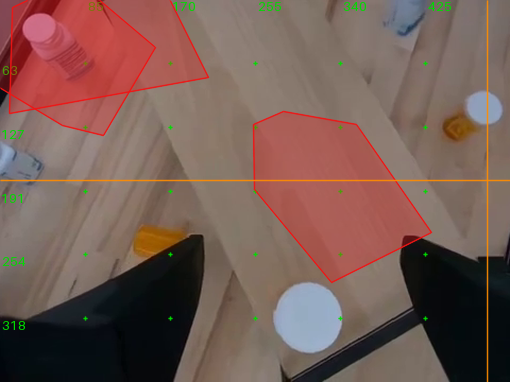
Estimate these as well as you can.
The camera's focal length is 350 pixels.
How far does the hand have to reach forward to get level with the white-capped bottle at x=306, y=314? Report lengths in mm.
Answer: approx. 92mm
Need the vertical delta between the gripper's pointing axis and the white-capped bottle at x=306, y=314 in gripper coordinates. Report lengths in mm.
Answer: 99mm down
